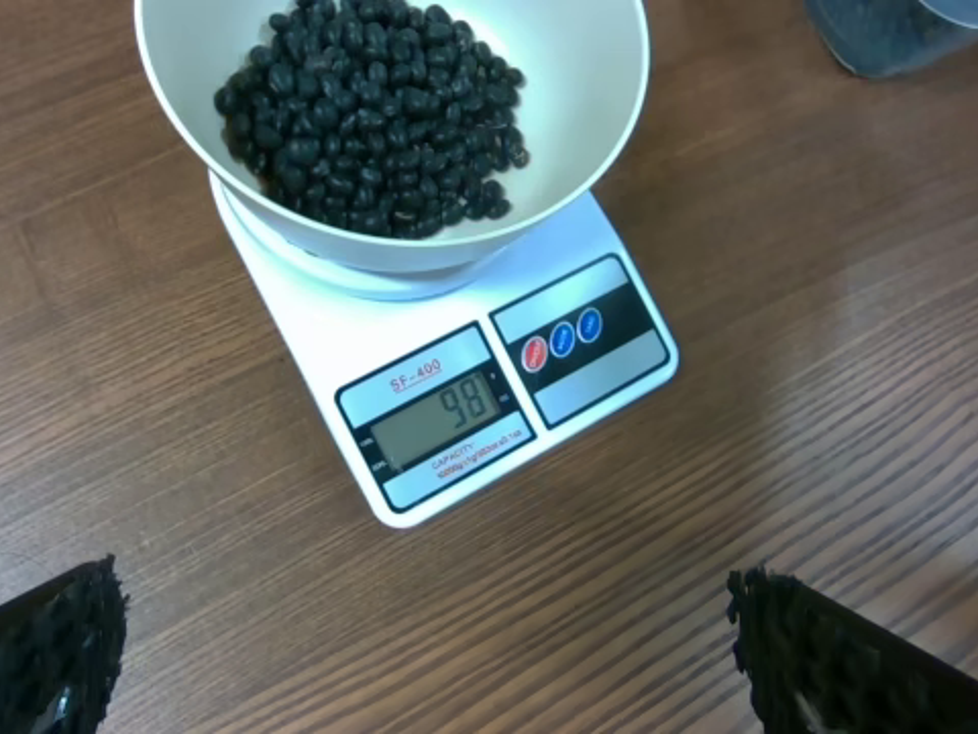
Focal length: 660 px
Distance between end-effector fingertips and the scale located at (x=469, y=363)? In centimeters, please. Answer: About 18.4 centimeters
The bowl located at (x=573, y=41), relative to the gripper: left side or right side? Answer: Right
What's the distance between the gripper's fingertips and the display located at (x=459, y=406)? In centimeters, please. Answer: About 17.8 centimeters
Along the gripper's pointing direction, would the bowl lie beyond a 10 centimeters advance? Answer: Yes
From the gripper's perspective, how far above or below its aim is the bowl? In centimeters, please. Answer: 7.4 centimeters up
